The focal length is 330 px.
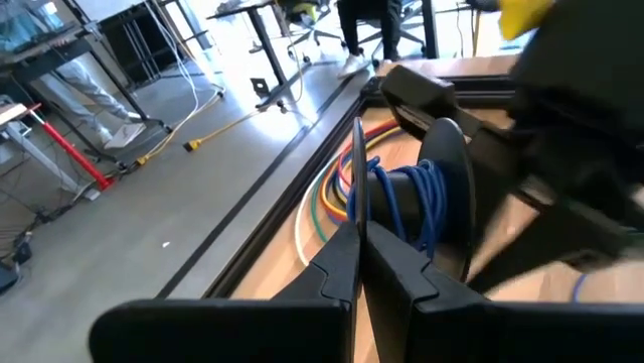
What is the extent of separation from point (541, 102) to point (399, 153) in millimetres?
371

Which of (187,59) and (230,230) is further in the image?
(187,59)

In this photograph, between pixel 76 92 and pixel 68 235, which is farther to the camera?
pixel 76 92

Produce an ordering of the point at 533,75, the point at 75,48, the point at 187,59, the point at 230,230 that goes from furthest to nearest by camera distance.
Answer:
the point at 187,59
the point at 75,48
the point at 230,230
the point at 533,75

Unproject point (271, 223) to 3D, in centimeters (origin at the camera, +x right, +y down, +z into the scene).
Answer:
(-7.5, 5.4, 45.7)

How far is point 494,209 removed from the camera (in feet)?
0.48

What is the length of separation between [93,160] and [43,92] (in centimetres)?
64.1

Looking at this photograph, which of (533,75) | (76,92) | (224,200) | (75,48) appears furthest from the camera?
(76,92)

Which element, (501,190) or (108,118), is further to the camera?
(108,118)

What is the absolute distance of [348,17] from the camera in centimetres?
270.7

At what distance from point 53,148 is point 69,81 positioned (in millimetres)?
596

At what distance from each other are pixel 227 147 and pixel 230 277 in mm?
2279

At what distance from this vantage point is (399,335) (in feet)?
0.21

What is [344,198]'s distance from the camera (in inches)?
17.95

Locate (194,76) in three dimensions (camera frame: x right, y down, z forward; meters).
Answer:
(-1.733, -1.443, 4.317)

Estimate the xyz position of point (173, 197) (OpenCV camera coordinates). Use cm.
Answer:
(-104.7, 8.7, 224.5)

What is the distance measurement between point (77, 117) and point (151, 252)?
1.79 metres

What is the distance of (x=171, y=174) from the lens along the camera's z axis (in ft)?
8.19

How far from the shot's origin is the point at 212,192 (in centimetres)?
214.5

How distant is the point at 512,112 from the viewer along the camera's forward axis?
0.492 feet

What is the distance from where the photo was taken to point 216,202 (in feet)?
6.71

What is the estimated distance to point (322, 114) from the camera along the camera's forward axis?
8.198ft

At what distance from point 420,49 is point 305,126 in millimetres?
1158
